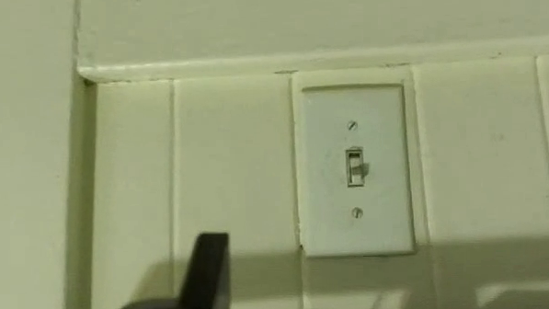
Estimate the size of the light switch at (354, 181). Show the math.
True span ≈ 11.6 cm
Edges: (350, 86), (358, 255)
Span in the image = √((358 − 350)² + (255 − 86)²) = 169 px
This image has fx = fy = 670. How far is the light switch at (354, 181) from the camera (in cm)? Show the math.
Depth = focal length × true span ÷ span in the image = 670 × 11.6 ÷ 169 = 46.0 cm
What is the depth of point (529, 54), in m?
0.457
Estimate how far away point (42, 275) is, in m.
0.428
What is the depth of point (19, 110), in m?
0.463
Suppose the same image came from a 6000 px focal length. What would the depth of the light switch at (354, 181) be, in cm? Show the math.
Depth = focal length × true span ÷ span in the image = 6000 × 11.6 ÷ 169 = 411.8 cm
